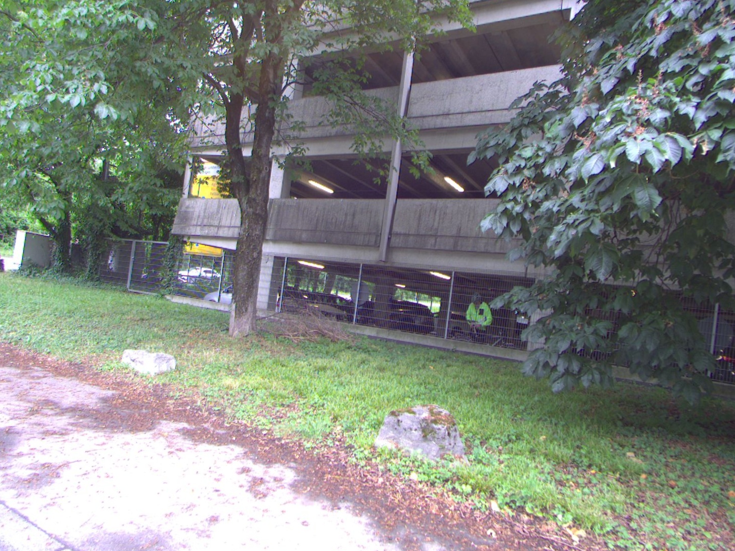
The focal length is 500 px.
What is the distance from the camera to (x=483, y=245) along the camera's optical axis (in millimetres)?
11386

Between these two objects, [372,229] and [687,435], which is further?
[372,229]

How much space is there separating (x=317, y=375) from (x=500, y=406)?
240 cm

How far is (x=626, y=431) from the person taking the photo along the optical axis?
5.32 metres

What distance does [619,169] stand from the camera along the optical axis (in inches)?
106

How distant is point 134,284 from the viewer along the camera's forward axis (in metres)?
20.7

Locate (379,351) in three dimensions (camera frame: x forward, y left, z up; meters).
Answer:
(8.98, -0.21, -1.31)

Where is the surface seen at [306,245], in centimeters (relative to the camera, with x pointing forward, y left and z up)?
(1408, 172, 81)

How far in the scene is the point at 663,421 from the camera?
19.6ft

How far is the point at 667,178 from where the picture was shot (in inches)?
120

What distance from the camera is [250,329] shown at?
8688 mm

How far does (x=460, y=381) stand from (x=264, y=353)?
301 centimetres

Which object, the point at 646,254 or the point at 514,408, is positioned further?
the point at 514,408

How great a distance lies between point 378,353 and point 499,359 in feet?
11.4

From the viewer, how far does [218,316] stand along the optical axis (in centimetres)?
1297

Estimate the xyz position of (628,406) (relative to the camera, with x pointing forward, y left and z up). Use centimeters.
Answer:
(680, -351, -170)

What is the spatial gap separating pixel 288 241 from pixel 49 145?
7777 mm

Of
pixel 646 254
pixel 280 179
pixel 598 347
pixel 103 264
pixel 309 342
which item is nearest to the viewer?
pixel 598 347

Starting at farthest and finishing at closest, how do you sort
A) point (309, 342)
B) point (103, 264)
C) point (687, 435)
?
point (103, 264), point (309, 342), point (687, 435)

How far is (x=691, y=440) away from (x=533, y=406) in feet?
5.23

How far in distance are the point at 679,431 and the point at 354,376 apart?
381 cm

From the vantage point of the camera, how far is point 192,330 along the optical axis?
9.66 meters

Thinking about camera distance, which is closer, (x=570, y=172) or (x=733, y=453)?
(x=570, y=172)
